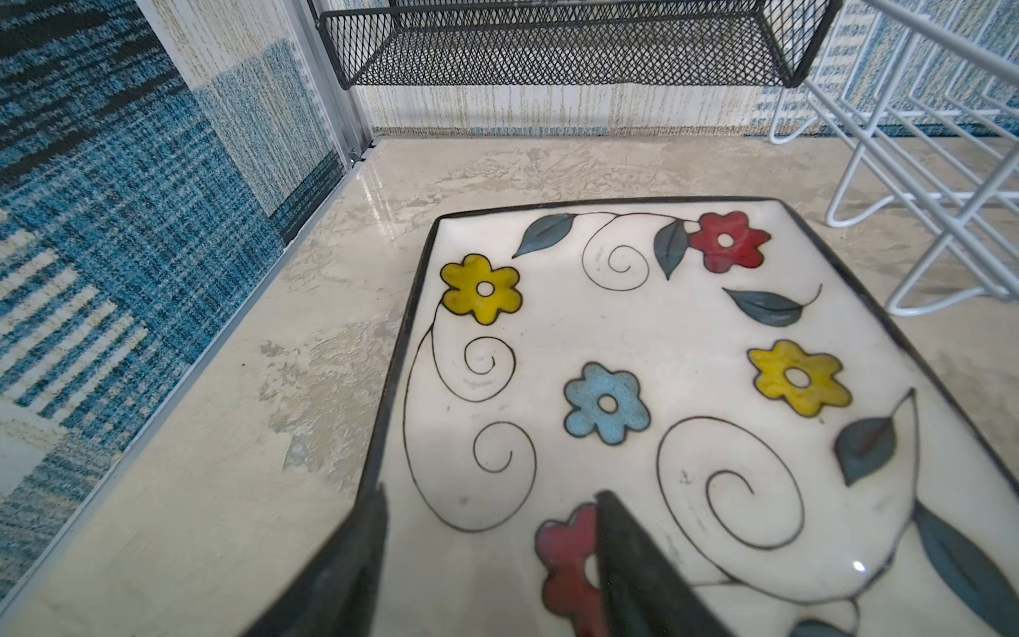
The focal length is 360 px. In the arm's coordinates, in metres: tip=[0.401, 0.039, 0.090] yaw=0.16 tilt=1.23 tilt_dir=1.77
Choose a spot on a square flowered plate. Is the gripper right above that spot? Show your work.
Square flowered plate: at (656, 350)
Spot straight below the gripper: (496, 547)
Gap right in the picture ≈ 0.075 m
Gap up in the picture ≈ 0.072 m
Picture right, in the arm's axes = (cos(yaw), sin(yaw)) = (cos(0.16), sin(0.16)) = (0.987, 0.159)
Picture up, in the arm's axes = (-sin(yaw), cos(yaw)) = (-0.159, 0.987)
Move = gap right × picture right + gap up × picture up = 0.075 × (0.987, 0.159) + 0.072 × (-0.159, 0.987) = (0.063, 0.083) m
New position = tip + move = (0.401, 0.039) + (0.063, 0.083) = (0.464, 0.122) m
Length of the move = √(0.063² + 0.083²) = 0.104 m
Lined up (within 0.02 m)? 0.104 ≥ 0.02, so no
